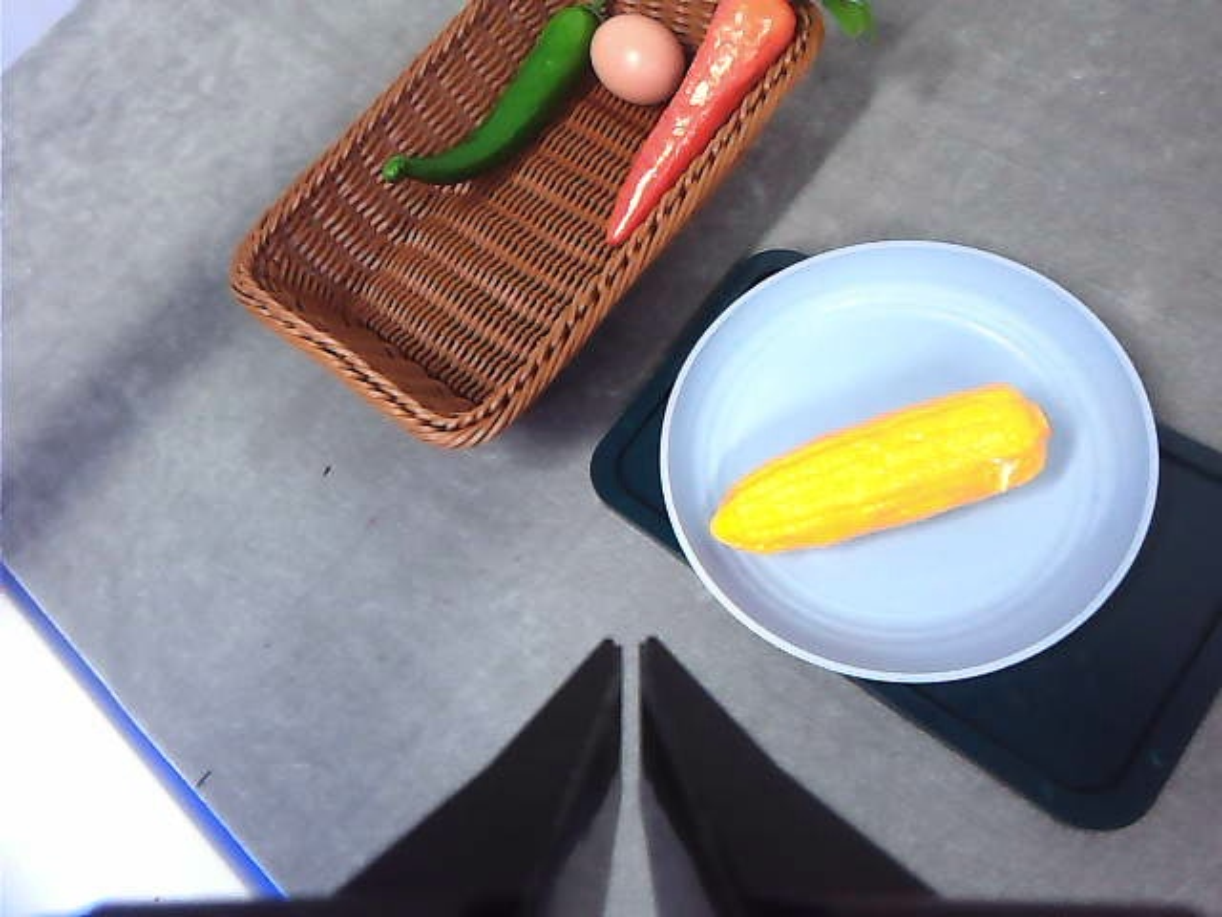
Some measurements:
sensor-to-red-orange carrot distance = 418 millimetres
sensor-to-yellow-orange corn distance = 340 millimetres
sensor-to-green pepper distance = 482 millimetres
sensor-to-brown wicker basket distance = 474 millimetres
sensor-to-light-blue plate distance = 411 millimetres
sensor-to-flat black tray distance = 327 millimetres
